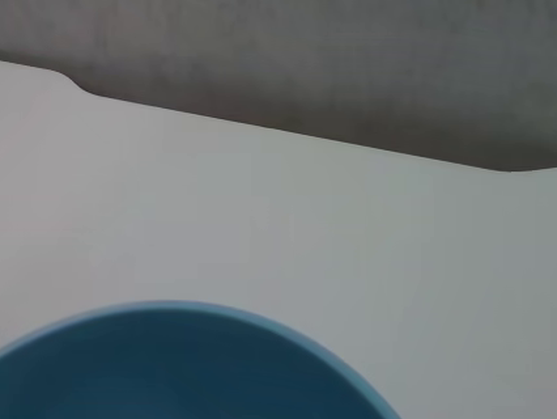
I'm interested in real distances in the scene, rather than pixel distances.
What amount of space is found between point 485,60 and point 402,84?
0.192 ft

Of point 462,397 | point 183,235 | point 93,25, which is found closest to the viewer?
point 462,397

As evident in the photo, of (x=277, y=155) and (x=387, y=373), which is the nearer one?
(x=387, y=373)

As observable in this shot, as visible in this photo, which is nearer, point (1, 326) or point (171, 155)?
point (1, 326)

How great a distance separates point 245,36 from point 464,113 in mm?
164

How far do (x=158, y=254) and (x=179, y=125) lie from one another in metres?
0.149

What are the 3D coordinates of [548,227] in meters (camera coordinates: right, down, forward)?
(0.159, 0.010, 0.477)

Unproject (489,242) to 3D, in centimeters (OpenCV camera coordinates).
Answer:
(12.1, 1.9, 46.4)

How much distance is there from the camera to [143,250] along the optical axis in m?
0.454

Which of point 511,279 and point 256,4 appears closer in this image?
point 511,279

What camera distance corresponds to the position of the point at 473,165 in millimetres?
571

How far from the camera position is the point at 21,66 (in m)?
0.644

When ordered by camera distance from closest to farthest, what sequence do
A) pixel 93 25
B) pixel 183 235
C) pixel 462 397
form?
pixel 462 397 < pixel 183 235 < pixel 93 25

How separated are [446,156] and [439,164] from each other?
4.7 cm

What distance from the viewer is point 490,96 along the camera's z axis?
1.752 feet

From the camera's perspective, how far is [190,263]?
44.5 centimetres

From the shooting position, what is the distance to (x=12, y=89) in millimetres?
615

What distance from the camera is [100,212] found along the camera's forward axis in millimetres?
484

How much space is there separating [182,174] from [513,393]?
24.8 centimetres

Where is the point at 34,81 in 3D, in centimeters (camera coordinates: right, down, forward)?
(-19.6, -10.2, 62.8)

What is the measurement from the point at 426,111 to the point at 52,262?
0.902ft

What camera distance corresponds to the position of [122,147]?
548 millimetres

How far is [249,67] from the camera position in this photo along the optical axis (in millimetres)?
583
